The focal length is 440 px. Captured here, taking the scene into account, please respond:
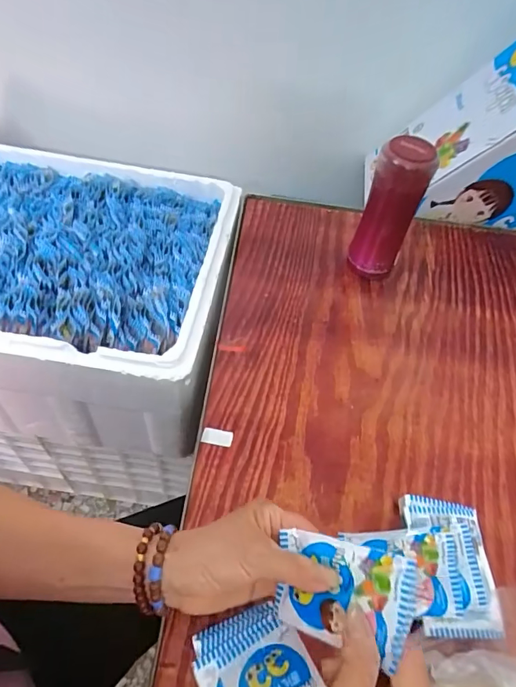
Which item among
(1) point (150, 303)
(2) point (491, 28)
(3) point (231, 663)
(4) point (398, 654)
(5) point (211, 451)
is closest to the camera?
(4) point (398, 654)

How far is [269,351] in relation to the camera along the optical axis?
544mm

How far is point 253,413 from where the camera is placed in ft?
1.61

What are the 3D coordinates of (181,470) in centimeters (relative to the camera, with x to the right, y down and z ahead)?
(-14.5, 24.2, 83.0)

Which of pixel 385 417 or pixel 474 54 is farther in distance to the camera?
pixel 474 54

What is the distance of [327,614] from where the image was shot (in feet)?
0.96

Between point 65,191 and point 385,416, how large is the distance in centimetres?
62.1

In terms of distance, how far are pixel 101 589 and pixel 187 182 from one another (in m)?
0.62

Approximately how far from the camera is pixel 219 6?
15.96 inches

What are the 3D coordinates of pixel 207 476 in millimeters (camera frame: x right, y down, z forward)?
(-52, 135, 443)

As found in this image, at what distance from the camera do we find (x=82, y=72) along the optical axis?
0.75m

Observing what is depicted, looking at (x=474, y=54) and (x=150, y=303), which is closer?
(x=150, y=303)

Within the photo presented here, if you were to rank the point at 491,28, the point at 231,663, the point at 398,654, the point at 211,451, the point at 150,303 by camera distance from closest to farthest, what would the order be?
1. the point at 398,654
2. the point at 231,663
3. the point at 211,451
4. the point at 150,303
5. the point at 491,28

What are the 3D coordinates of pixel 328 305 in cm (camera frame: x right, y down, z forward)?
(9.7, -5.2, 60.0)

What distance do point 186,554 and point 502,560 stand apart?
0.30 meters

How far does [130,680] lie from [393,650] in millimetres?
785

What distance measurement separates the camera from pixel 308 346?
1.810 ft

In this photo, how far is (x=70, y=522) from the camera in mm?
327

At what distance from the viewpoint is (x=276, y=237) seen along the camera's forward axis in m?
0.68

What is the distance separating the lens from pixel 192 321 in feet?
1.76

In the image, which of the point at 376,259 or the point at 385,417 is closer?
the point at 385,417

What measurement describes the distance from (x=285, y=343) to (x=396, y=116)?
0.52m

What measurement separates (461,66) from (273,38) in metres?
0.39
